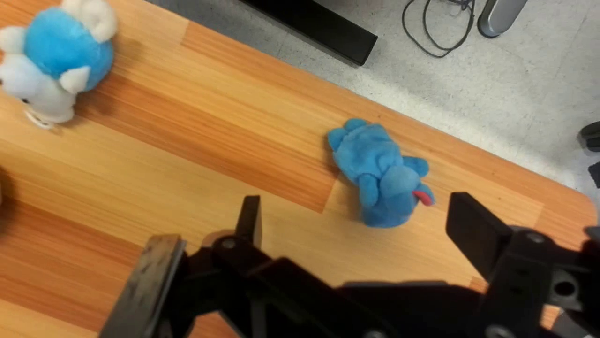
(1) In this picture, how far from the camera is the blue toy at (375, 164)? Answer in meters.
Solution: 0.201 m from the camera.
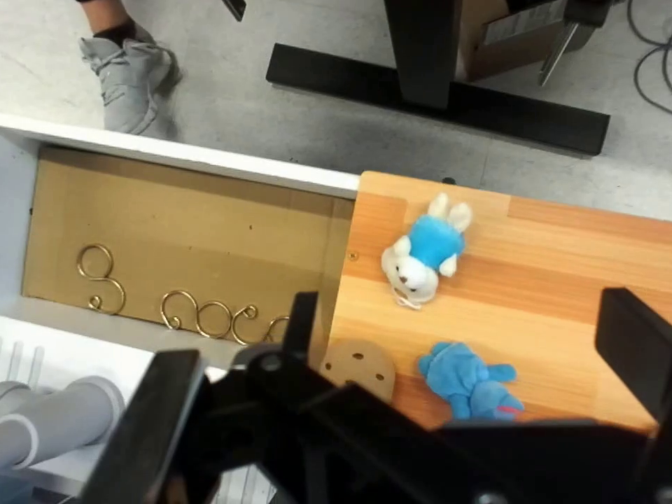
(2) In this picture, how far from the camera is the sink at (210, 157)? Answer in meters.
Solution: 0.444 m from the camera.
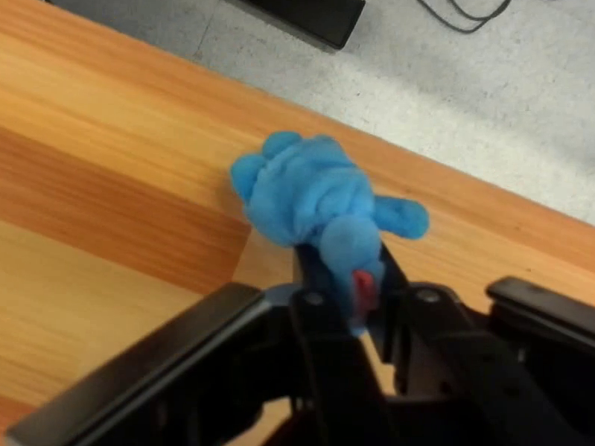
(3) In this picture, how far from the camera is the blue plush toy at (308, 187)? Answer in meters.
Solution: 0.174 m from the camera.
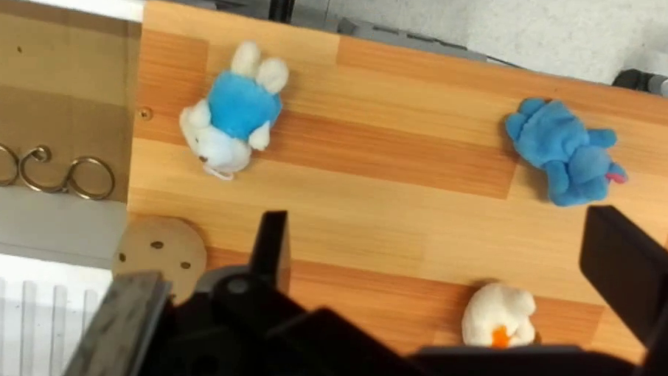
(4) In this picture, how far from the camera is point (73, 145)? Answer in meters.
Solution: 0.406 m from the camera.
